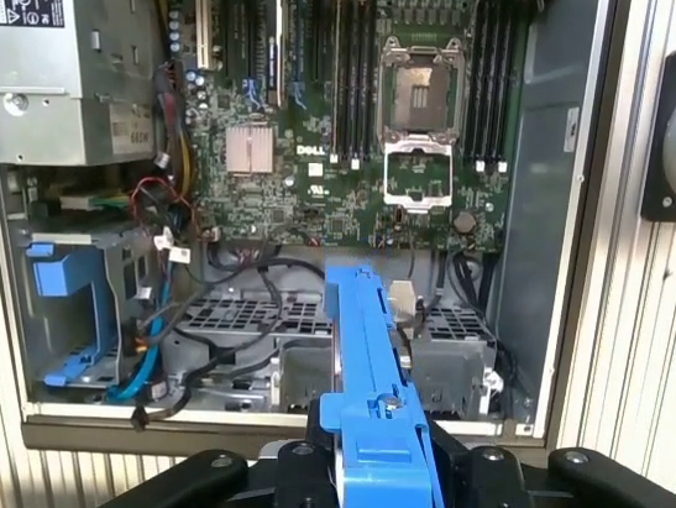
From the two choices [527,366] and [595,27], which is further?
[527,366]

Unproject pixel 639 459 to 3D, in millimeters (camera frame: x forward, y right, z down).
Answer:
(565, 352, 239)

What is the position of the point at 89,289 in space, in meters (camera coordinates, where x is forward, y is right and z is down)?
(0.442, -0.228, 0.033)

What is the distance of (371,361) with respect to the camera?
0.499ft

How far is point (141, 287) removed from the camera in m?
0.424

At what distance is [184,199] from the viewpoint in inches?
17.32

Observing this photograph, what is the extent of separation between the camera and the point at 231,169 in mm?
473

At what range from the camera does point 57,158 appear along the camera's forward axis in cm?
33.4

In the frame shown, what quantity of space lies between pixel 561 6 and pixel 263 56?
9.93 inches

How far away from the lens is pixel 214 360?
0.436 m

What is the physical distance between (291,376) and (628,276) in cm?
37.3

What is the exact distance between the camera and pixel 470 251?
0.502 metres

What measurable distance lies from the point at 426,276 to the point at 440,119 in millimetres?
160

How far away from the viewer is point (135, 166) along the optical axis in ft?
1.496

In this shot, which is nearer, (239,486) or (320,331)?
(239,486)

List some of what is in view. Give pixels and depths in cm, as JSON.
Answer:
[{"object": "glossy blue plastic bracket", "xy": [372, 385], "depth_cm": 13.9}, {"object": "green motherboard", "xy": [340, 125], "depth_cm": 46.5}]

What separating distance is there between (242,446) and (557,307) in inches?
10.49

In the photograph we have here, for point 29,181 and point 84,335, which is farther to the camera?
point 84,335
